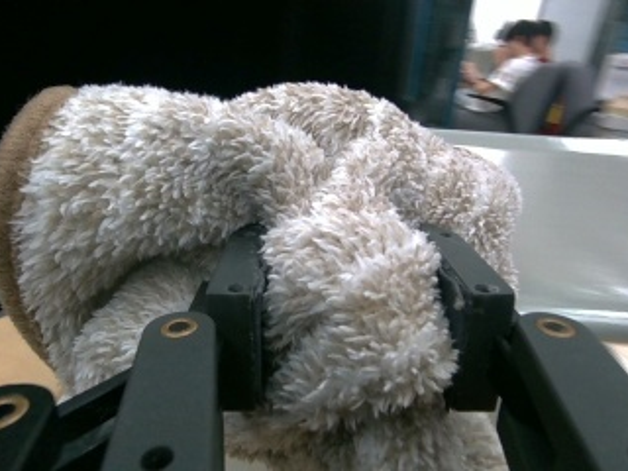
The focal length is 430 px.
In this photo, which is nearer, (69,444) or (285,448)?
(69,444)

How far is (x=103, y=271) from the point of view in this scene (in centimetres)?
9.3

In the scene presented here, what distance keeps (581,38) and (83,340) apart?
4101 mm

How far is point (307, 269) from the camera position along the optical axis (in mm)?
80

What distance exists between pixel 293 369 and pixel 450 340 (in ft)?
0.096

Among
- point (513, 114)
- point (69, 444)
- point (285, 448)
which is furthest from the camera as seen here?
point (513, 114)

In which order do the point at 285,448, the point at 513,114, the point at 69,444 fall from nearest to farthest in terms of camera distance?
the point at 69,444 < the point at 285,448 < the point at 513,114

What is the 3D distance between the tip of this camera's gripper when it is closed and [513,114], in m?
3.338

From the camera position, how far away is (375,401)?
0.245ft

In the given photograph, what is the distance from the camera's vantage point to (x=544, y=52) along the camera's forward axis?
301.5 centimetres

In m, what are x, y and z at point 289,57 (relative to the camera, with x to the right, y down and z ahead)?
(-0.081, -0.587, 1.405)

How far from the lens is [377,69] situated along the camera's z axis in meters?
1.376

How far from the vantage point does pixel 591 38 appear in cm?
326.4

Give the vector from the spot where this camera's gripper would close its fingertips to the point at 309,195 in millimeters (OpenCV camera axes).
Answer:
(-8, -15, -19)

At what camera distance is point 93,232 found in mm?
90

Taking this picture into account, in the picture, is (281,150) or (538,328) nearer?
(538,328)

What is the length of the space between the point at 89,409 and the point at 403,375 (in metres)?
0.051

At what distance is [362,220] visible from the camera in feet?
0.284

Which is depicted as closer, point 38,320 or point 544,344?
point 544,344

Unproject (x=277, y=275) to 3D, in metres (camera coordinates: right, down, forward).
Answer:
(-0.007, 0.008, 0.081)

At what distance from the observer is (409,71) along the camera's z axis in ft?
4.545

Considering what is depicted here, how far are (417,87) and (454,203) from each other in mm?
1511

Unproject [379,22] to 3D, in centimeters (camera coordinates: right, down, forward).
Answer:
(20.4, -66.1, 131.9)

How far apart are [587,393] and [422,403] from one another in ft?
0.093

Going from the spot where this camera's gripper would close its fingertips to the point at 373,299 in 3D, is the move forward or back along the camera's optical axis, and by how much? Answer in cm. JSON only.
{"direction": "back", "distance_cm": 3.6}

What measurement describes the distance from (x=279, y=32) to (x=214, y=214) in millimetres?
1438

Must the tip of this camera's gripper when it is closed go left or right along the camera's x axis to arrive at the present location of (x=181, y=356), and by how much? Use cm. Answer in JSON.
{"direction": "left", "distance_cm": 2.7}
